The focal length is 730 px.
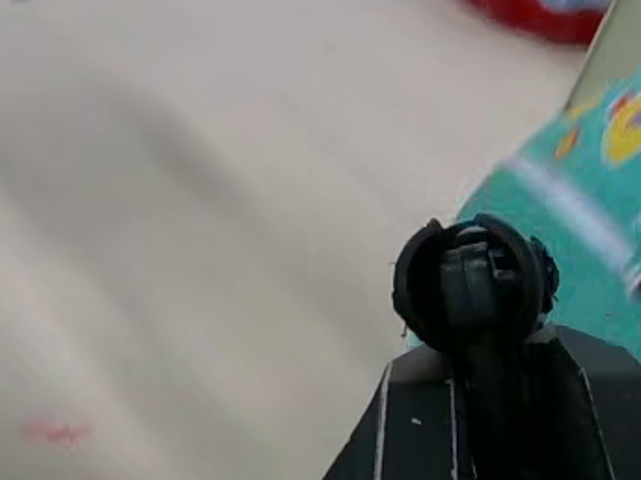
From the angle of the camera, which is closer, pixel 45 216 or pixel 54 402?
pixel 54 402

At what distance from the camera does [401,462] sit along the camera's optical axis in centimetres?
6.6

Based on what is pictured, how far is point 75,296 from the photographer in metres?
0.33

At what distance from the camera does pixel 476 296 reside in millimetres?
82

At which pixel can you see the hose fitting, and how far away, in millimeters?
(474, 285), 83 millimeters

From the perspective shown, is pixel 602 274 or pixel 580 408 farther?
pixel 602 274

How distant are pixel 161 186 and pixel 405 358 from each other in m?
0.35

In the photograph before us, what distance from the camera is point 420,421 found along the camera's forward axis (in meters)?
0.07

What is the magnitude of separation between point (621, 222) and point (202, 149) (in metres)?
0.36

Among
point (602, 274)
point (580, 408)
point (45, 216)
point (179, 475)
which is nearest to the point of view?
point (580, 408)

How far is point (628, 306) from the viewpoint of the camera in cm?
11.6

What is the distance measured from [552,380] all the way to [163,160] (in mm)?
386

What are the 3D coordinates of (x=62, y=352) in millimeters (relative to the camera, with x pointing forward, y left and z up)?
(302, 102, -46)

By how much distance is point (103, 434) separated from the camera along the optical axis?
0.881 feet

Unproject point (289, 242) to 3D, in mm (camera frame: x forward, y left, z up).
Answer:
(386, 15, -2)

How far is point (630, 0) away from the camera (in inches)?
16.36

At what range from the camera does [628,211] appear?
0.399 ft
